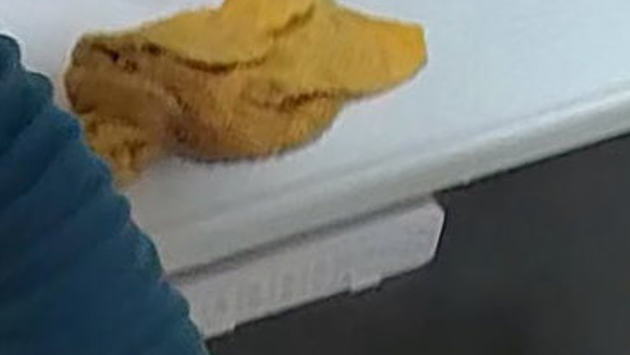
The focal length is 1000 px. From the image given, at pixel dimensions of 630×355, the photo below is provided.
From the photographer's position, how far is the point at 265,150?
1.643 ft

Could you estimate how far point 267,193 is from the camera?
1.627 ft

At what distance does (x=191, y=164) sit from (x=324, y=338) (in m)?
0.618

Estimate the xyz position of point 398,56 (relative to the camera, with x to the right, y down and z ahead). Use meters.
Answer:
(0.044, -0.064, 0.532)

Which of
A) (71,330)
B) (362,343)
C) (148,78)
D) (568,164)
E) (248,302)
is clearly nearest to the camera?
(71,330)

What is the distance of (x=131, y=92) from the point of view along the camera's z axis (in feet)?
1.562

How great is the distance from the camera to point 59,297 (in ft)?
0.892

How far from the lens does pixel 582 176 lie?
0.678m

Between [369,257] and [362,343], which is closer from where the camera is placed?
[369,257]

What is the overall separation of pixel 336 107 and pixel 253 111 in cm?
4.7

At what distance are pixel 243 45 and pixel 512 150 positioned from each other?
0.499ft

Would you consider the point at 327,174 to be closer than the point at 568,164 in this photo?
Yes

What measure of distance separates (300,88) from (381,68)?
53 mm

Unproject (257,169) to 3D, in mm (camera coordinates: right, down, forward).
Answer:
(-29, -4, 506)

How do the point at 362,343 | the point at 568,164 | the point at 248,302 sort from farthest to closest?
the point at 362,343
the point at 568,164
the point at 248,302

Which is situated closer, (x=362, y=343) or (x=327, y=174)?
(x=327, y=174)

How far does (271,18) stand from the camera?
49.8cm

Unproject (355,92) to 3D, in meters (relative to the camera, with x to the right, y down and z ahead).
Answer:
(0.021, -0.044, 0.525)

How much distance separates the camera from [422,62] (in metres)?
0.541

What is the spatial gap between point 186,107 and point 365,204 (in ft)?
0.355

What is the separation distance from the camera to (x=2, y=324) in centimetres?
27.7

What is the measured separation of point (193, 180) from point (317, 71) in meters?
0.083

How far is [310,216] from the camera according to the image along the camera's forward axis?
509 mm
